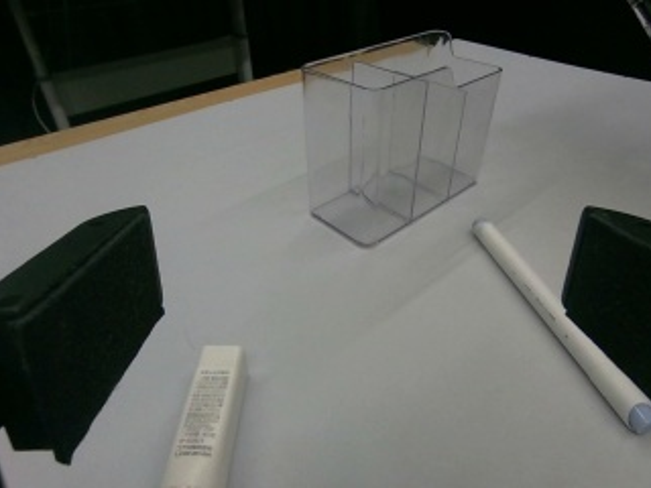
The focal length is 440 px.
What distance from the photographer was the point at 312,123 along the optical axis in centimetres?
26.6

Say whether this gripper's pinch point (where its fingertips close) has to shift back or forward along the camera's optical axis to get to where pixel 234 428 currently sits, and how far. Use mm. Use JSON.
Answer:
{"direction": "forward", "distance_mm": 71}

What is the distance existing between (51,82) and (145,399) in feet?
5.360

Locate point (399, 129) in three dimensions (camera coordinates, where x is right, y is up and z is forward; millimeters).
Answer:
(41, 63, 244)

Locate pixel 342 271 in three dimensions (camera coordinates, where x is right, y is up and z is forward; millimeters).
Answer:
(10, -17, 268)

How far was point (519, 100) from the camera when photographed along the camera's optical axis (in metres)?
0.482

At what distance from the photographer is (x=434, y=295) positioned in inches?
9.77

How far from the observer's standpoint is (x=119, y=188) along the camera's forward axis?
1.158ft

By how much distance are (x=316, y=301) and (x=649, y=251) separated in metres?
0.188

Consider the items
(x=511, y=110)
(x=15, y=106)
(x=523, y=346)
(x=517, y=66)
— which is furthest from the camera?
(x=15, y=106)

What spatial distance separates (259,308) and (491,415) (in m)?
0.128

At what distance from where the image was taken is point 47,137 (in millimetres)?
477

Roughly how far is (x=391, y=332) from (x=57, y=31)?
200.3 cm

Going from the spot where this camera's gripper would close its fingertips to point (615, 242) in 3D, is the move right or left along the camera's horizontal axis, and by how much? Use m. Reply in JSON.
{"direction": "right", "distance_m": 0.046}

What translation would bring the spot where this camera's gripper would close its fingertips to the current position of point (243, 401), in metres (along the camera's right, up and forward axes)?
(-0.043, -0.075, 0.091)

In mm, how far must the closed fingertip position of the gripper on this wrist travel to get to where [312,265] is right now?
167

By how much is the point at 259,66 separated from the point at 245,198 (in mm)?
2230

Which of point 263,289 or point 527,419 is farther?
point 263,289

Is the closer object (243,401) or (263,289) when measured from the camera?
(243,401)

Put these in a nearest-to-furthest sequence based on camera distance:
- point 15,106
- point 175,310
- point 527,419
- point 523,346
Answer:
point 527,419, point 523,346, point 175,310, point 15,106

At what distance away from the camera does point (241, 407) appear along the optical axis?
0.194m

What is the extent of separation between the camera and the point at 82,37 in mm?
1760

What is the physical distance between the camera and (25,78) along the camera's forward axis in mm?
1490

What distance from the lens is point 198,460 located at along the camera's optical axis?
0.512ft

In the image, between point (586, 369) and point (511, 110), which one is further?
point (511, 110)

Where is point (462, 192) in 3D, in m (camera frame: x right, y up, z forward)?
(0.104, 0.039, 0.335)

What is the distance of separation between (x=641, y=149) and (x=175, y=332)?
0.406 meters
